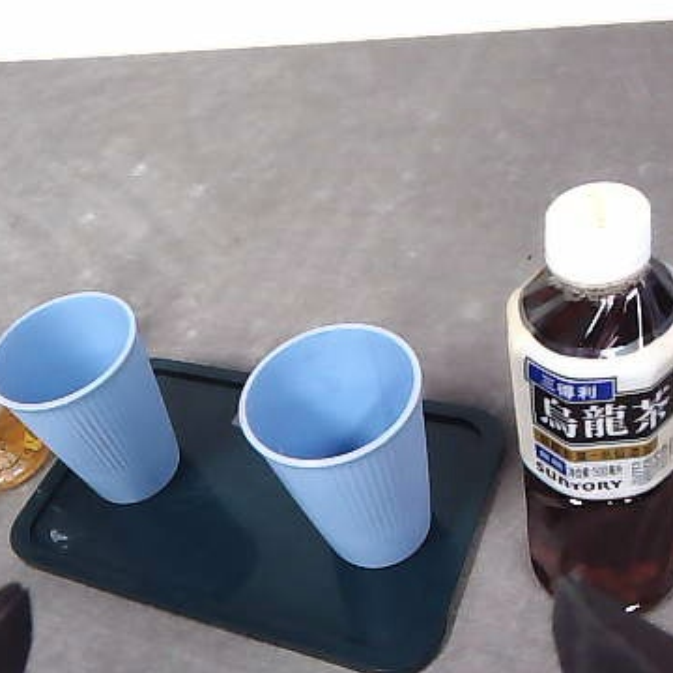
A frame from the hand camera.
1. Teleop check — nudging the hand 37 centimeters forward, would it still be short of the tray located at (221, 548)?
No
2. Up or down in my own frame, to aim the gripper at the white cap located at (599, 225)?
Up
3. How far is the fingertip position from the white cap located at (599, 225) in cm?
17.8 centimeters
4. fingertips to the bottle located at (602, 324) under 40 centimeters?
Yes
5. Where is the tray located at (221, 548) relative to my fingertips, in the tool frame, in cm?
3.9 centimeters left / 16.7 centimeters down / 29.5 centimeters forward
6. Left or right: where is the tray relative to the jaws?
Left
